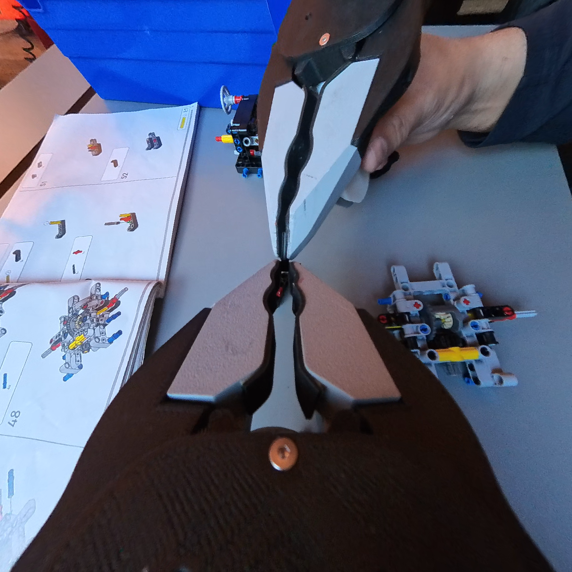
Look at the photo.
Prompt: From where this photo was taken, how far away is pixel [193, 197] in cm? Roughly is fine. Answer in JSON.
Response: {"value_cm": 25}

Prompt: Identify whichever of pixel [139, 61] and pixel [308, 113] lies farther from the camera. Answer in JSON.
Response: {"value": "pixel [139, 61]"}

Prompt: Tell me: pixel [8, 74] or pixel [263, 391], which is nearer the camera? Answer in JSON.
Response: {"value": "pixel [263, 391]"}

